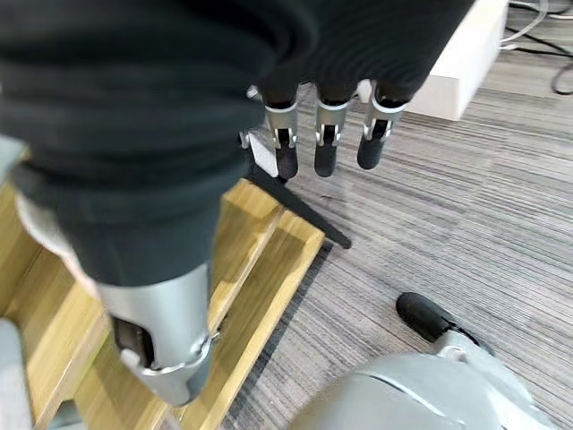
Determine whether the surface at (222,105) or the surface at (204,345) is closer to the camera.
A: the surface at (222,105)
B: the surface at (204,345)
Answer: A: the surface at (222,105)
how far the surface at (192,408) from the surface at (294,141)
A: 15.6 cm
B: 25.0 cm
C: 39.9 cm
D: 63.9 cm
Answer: D: 63.9 cm
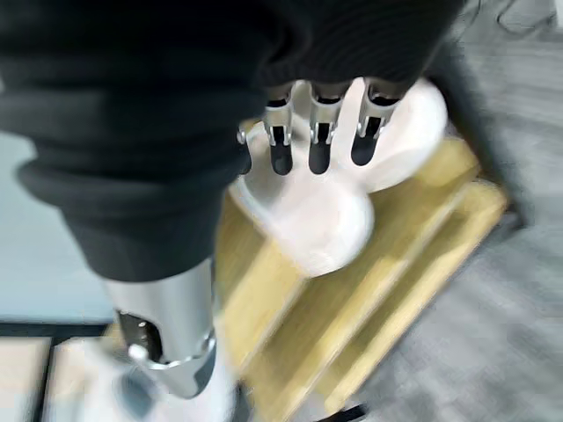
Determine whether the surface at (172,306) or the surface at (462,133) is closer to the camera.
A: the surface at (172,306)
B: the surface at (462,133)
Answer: A: the surface at (172,306)
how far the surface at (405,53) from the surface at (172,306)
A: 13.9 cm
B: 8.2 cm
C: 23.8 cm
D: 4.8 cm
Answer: B: 8.2 cm
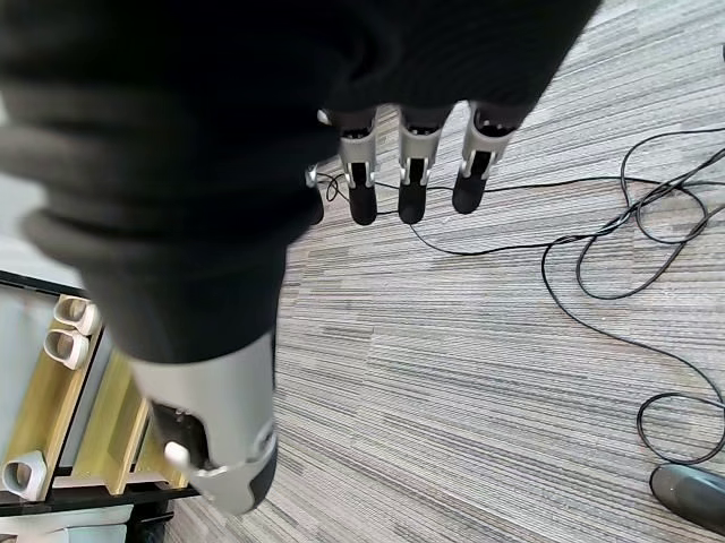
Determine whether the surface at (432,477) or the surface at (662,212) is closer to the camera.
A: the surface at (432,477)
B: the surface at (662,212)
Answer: B: the surface at (662,212)
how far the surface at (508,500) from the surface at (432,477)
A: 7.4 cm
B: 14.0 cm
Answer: B: 14.0 cm
